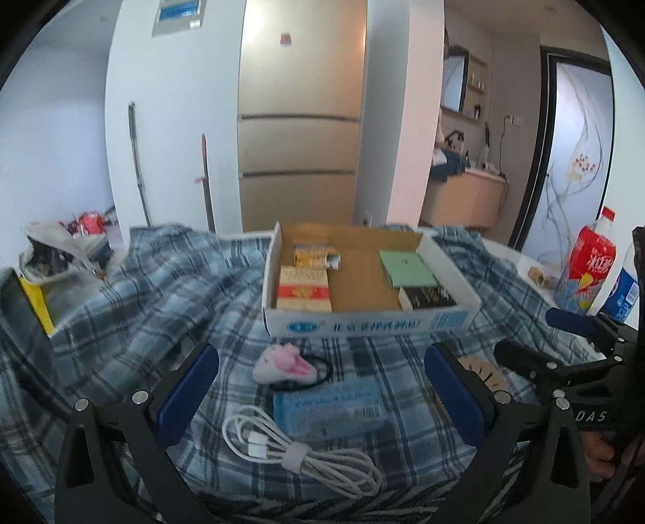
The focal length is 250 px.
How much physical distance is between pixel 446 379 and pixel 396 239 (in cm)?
33.4

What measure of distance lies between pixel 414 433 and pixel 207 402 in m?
0.172

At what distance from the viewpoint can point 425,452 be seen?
0.475 ft

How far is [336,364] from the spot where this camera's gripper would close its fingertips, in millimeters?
104

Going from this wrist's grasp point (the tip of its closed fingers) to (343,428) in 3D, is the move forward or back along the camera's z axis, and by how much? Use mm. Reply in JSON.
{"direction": "forward", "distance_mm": 19}

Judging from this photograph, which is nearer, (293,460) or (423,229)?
(293,460)

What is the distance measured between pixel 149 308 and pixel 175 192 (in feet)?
4.694

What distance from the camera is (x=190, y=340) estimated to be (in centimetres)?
20.9

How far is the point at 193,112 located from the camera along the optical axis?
3.560 feet

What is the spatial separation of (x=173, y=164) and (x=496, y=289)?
1640 millimetres

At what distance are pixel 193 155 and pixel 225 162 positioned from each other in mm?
209

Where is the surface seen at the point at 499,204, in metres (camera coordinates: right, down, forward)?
(1.361, -0.515, 1.498)

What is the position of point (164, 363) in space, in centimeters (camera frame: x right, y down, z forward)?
(-14.4, 8.4, 18.1)

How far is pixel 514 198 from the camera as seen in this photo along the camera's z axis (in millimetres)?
1490

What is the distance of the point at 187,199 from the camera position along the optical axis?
4.502 ft

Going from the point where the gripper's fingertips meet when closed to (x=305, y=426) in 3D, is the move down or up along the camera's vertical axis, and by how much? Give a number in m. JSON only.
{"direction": "down", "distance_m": 0.071}

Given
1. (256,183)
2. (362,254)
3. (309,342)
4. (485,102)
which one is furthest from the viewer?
(485,102)

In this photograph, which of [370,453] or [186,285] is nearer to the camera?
[370,453]

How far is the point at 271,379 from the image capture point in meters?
0.181

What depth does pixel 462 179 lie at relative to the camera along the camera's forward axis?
1.290 metres

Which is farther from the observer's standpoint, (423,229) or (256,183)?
(256,183)

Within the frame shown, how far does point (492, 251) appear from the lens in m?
0.473

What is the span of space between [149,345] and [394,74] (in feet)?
4.888

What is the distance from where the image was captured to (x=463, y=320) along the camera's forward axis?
0.830 ft

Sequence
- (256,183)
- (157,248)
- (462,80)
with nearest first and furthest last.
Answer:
(157,248), (256,183), (462,80)

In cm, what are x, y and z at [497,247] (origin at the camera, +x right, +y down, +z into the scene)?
(43.1, -6.1, 49.8)

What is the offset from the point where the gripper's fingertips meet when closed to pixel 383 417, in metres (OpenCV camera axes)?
(0.044, 0.070, 0.022)
